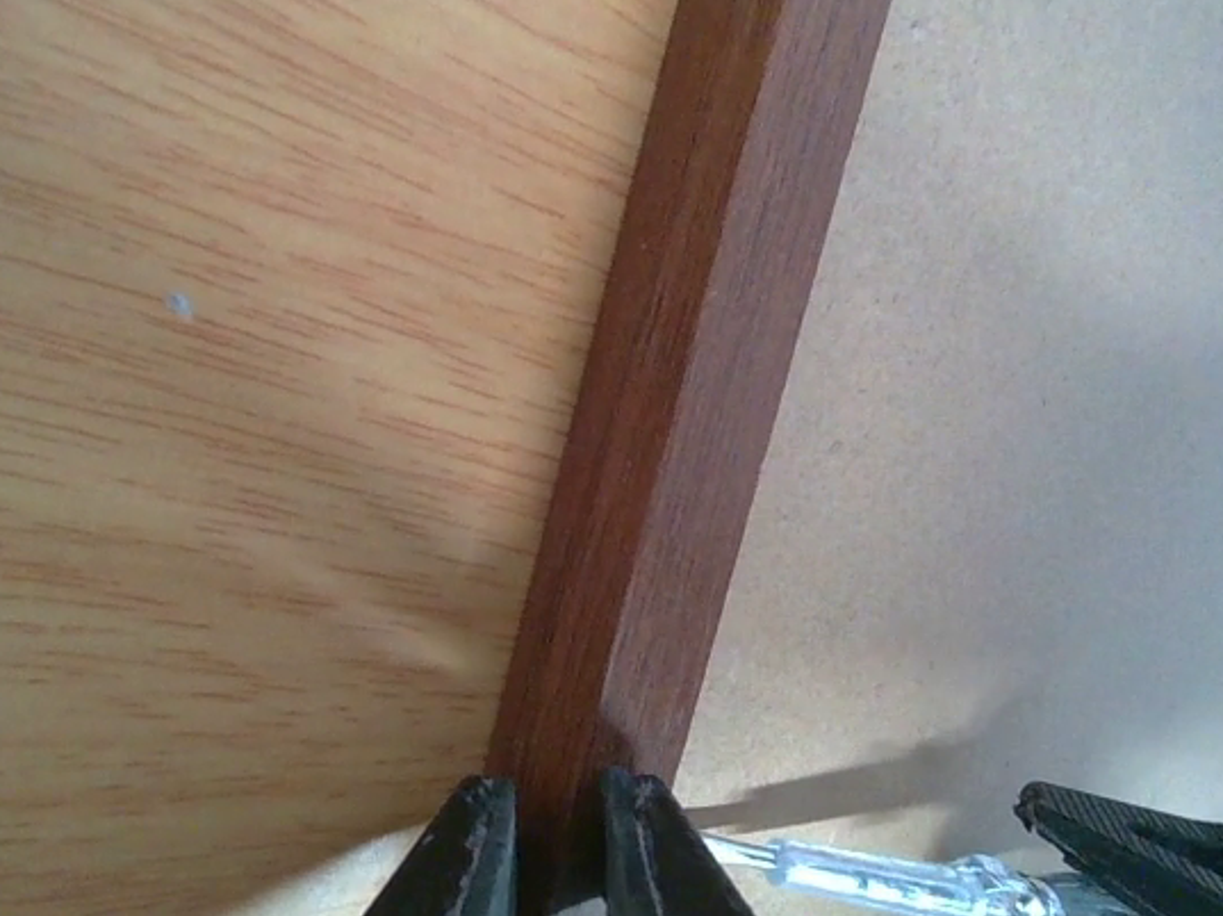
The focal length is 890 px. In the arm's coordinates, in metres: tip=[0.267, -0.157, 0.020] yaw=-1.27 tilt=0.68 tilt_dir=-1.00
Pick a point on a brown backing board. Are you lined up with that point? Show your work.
Brown backing board: pixel (773, 46)
Where the gripper would land, going straight down: (561, 824)
Offset right in the picture ~ 0.023 m
Offset up in the picture ~ 0.079 m
Picture right, in the arm's axes = (cos(yaw), sin(yaw)) = (cos(-1.27), sin(-1.27)) = (0.296, -0.955)
Picture up, in the arm's axes = (-sin(yaw), cos(yaw)) = (0.955, 0.296)
Move = offset right * picture right + offset up * picture up = 0.023 * (0.296, -0.955) + 0.079 * (0.955, 0.296) = (0.082, 0.001) m
Target = tip + move = (0.267, -0.157) + (0.082, 0.001) = (0.349, -0.156) m
Distance to move = sqrt(0.082**2 + 0.001**2) = 0.082 m
Lined up (within 0.02 m)? 0.082 >= 0.02, so no
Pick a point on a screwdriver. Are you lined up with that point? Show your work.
Screwdriver: pixel (996, 908)
Where the gripper would land, going straight down: (561, 824)
Offset right in the picture ~ 0.066 m
Offset up in the picture ~ -0.031 m
Picture right, in the arm's axes = (cos(yaw), sin(yaw)) = (cos(-1.27), sin(-1.27)) = (0.296, -0.955)
Picture up, in the arm's axes = (-sin(yaw), cos(yaw)) = (0.955, 0.296)
Move = offset right * picture right + offset up * picture up = 0.066 * (0.296, -0.955) + (-0.031) * (0.955, 0.296) = (-0.010, -0.072) m
Target = tip + move = (0.267, -0.157) + (-0.010, -0.072) = (0.257, -0.229) m
Distance to move = sqrt((-0.010)**2 + (-0.072)**2) = 0.073 m
Lined up (within 0.02 m)? 0.073 >= 0.02, so no
